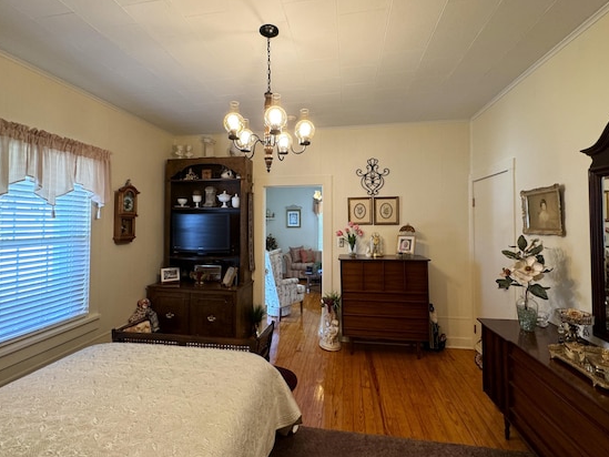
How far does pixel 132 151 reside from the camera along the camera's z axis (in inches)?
131

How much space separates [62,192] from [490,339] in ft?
11.8

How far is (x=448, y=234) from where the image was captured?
3.71 meters

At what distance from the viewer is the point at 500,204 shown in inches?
116

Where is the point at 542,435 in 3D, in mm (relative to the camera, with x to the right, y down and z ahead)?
(1291, 1120, 1694)

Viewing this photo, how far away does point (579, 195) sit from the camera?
1.93 metres

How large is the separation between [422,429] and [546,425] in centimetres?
84

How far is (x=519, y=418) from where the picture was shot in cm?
193

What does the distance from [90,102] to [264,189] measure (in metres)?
2.10

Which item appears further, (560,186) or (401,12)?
(560,186)

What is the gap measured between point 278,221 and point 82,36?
601cm

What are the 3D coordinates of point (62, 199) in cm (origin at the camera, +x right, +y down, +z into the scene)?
(-214, -26, 255)

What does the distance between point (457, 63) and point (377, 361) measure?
2.95 m

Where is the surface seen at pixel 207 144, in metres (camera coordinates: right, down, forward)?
(-1.31, -1.13, 3.93)

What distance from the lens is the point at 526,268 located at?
207cm

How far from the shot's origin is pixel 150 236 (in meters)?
3.66

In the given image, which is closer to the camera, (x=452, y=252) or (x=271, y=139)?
(x=271, y=139)

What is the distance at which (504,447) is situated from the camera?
6.88 ft

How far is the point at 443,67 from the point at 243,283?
3.03 meters

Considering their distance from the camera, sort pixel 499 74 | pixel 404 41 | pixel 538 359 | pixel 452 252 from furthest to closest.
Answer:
pixel 452 252
pixel 499 74
pixel 404 41
pixel 538 359

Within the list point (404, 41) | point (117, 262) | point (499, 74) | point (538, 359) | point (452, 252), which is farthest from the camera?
point (452, 252)

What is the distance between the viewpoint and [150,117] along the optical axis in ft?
11.1

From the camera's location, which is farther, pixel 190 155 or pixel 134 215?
pixel 190 155
